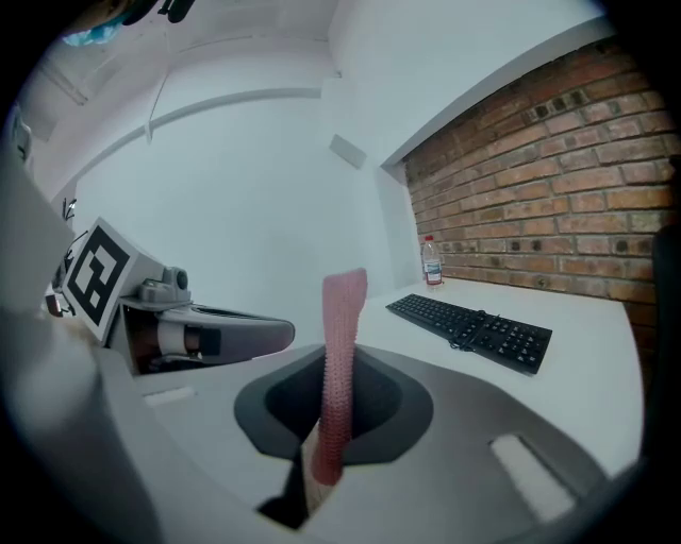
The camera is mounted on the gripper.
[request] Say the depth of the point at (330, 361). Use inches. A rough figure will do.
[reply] ~3 inches.
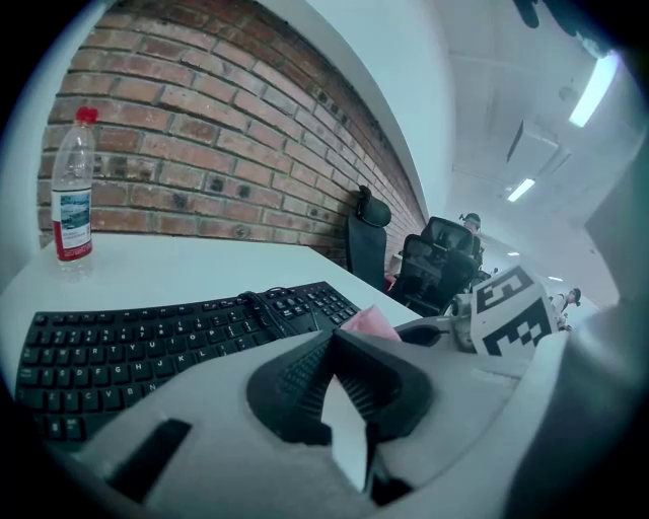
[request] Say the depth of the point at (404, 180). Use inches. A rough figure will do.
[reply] ~45 inches.
